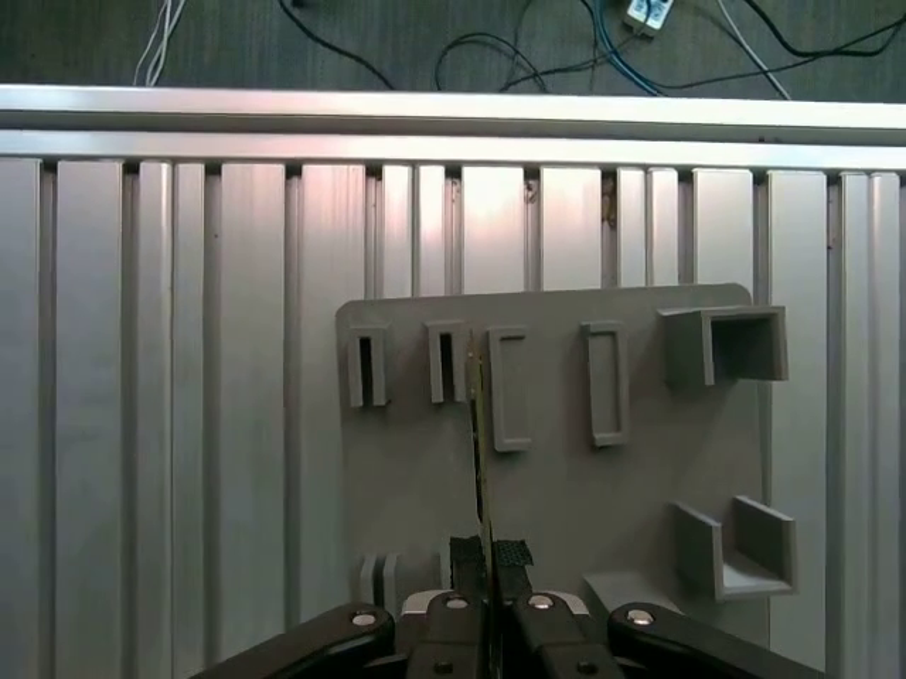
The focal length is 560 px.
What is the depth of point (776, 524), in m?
0.247
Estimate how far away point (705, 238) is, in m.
0.286
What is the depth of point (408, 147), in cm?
28.0
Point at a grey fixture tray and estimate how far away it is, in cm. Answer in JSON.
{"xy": [624, 466], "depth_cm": 27.5}
